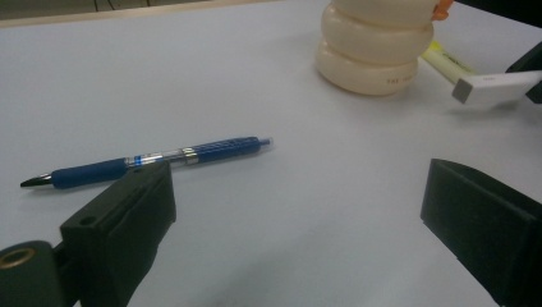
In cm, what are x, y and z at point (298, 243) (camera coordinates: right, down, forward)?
(1.5, 5.0, 15.3)

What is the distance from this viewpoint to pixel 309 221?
0.537 ft

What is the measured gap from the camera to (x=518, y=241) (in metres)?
0.06

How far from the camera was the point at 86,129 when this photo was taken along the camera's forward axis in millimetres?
203

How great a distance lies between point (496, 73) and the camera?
33.3 cm

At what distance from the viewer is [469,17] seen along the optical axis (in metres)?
0.49

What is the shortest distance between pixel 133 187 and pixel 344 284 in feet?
0.37

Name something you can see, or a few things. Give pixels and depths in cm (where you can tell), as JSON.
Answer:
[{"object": "blue pen", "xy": [150, 159]}, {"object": "cup", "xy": [375, 49], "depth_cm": 23.1}, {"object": "white stick", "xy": [496, 87], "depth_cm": 23.3}]

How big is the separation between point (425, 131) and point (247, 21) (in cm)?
27.2

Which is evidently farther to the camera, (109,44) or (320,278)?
(109,44)

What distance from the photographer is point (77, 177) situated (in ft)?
0.53

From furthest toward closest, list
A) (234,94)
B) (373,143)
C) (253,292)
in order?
(234,94)
(373,143)
(253,292)

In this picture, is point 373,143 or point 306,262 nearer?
point 306,262

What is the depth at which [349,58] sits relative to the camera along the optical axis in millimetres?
249

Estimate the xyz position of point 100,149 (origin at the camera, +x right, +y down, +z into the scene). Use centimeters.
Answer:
(-11.8, -0.3, 19.1)

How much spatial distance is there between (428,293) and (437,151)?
0.393 ft

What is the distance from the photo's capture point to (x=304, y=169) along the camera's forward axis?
0.19m

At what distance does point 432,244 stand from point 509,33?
46.6cm
